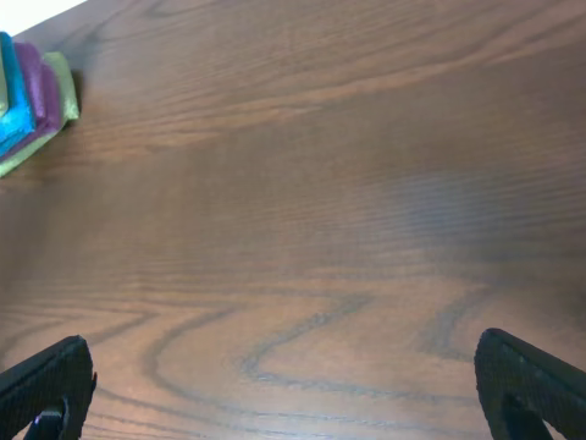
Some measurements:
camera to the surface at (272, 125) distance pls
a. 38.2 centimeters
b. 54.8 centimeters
a. 38.2 centimeters
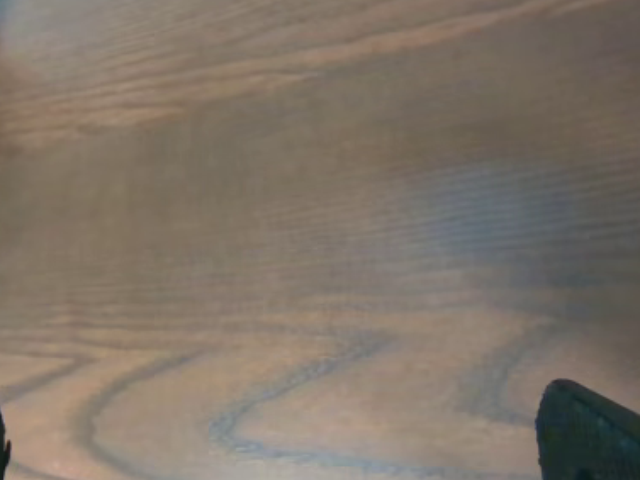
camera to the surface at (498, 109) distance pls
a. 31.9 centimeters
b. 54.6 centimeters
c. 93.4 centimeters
a. 31.9 centimeters
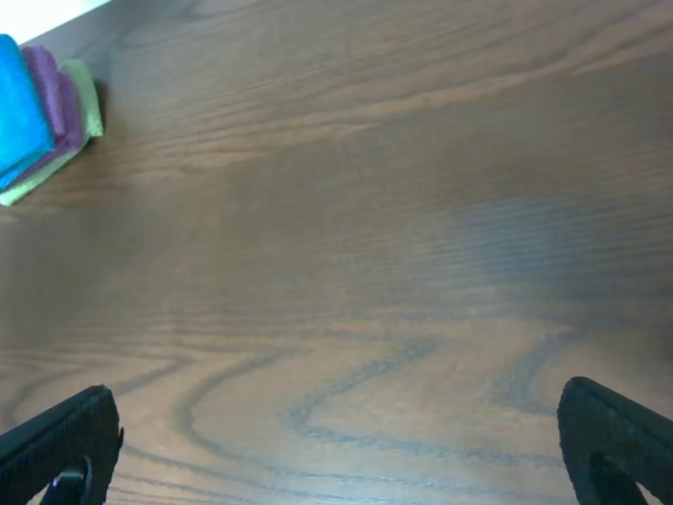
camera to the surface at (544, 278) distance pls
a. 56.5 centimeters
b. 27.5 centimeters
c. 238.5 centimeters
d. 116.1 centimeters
b. 27.5 centimeters
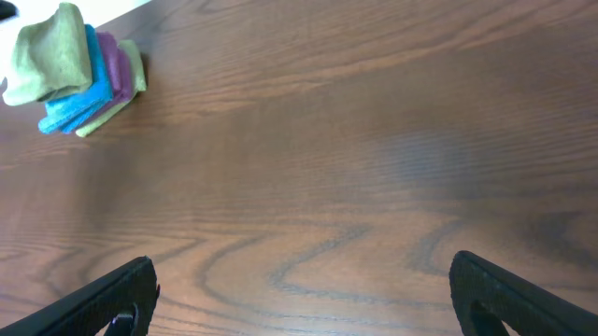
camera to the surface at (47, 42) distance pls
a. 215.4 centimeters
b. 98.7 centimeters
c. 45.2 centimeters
c. 45.2 centimeters
